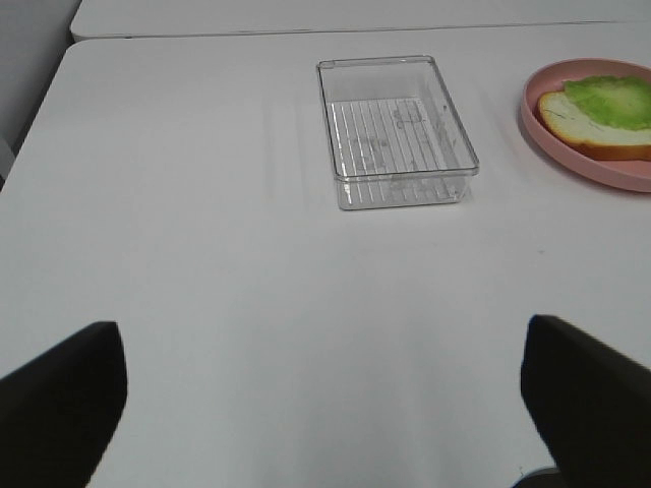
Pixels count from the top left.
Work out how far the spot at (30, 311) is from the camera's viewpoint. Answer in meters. approx. 0.404 m
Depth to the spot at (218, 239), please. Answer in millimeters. approx. 454 mm
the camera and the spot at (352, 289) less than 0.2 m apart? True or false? false
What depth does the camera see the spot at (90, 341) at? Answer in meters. approx. 0.104 m
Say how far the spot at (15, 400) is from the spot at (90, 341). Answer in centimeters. approx. 2.2 cm
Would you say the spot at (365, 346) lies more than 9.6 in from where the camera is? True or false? true
